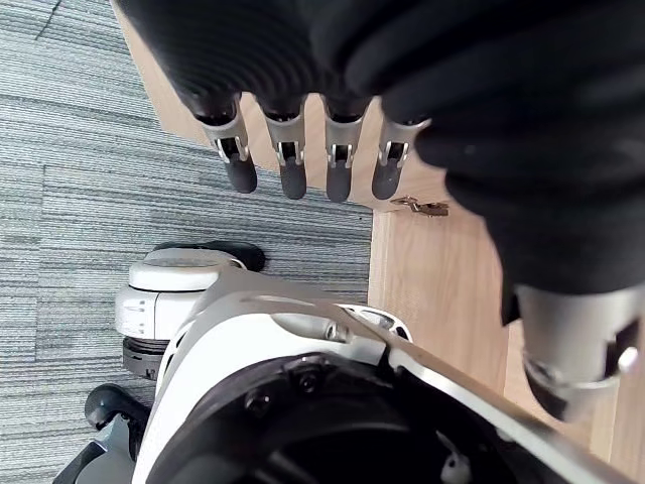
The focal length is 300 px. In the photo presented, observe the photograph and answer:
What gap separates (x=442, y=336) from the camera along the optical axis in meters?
0.687

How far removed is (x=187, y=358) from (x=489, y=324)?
30.39 inches

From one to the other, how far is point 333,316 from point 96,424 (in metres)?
0.605

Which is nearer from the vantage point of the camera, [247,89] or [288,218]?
[247,89]

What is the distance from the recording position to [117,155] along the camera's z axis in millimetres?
514

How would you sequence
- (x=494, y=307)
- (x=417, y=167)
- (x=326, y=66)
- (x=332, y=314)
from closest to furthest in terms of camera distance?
1. (x=326, y=66)
2. (x=332, y=314)
3. (x=417, y=167)
4. (x=494, y=307)

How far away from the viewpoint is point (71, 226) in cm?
49.3

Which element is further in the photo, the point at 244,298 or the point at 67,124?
the point at 67,124

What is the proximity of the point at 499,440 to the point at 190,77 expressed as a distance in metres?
0.108

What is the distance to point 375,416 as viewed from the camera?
7.5 centimetres

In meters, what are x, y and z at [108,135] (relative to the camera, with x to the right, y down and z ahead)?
(-0.372, -0.192, 0.510)

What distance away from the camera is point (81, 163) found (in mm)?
497

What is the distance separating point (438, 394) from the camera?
0.077 metres

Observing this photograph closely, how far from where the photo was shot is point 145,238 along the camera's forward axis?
1.743 ft

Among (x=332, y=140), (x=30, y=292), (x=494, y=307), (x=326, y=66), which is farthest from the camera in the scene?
(x=494, y=307)

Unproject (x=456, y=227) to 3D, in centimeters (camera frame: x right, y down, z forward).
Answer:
(27.7, -5.3, 68.6)

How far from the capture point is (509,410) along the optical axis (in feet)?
0.218

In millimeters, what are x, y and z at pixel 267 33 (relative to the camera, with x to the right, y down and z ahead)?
(-12, -40, 56)

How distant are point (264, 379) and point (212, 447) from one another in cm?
1.9

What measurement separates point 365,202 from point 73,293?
52.8 centimetres

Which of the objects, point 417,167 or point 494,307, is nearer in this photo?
point 417,167

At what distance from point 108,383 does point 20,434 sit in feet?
0.458

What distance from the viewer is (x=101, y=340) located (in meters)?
0.510
